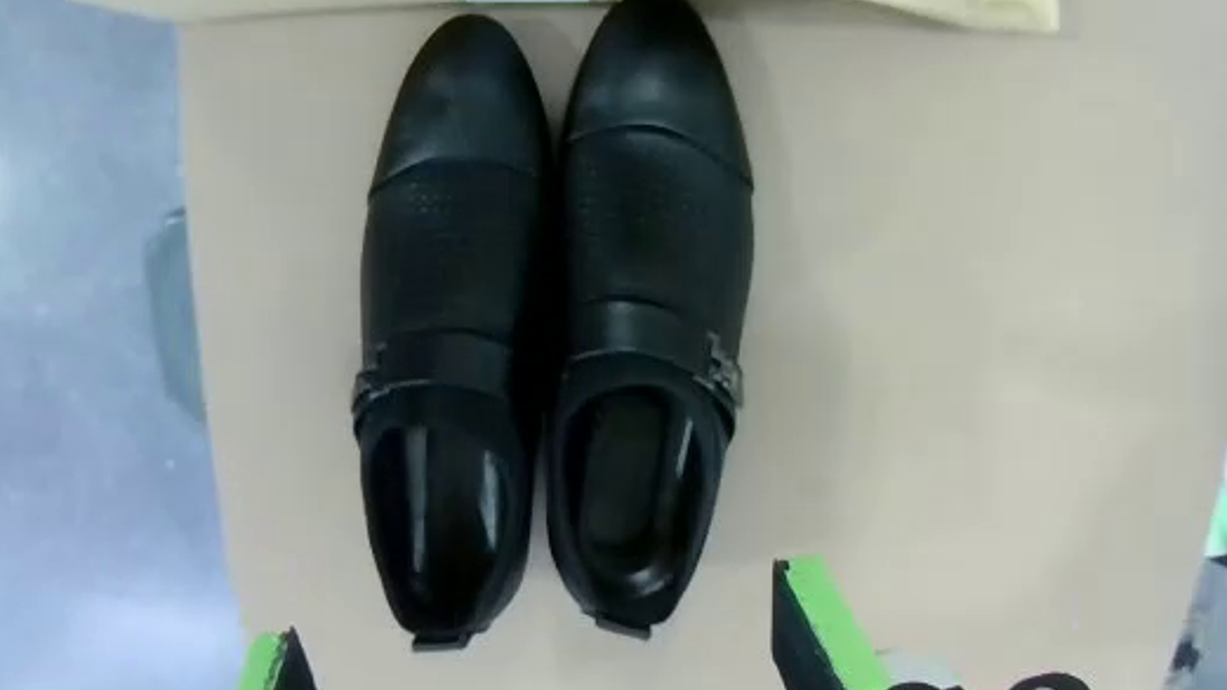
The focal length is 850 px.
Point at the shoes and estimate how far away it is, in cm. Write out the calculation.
Pixel: (629, 246)
Endpoints: (364, 310), (740, 331)
Span in the image = √((740 − 364)² + (331 − 310)²) = 377 px
Actual span ≈ 16.1 cm
Distance from the camera = focal length × actual span ÷ span in the image = 850 × 16.1 ÷ 377 = 36.3 cm
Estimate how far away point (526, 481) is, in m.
0.343
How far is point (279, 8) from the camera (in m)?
0.361
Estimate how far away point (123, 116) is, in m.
1.309
